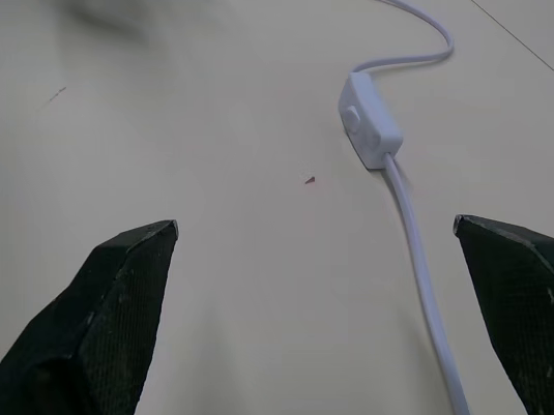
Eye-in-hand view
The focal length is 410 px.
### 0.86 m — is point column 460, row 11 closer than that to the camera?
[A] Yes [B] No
A

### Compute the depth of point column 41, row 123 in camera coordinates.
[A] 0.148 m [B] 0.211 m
B

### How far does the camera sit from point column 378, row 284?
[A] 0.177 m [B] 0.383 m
A

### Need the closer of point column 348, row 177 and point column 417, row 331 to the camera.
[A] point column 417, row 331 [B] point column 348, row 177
A

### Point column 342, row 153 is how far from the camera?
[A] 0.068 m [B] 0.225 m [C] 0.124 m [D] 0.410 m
B

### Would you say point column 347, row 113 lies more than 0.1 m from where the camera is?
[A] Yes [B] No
A

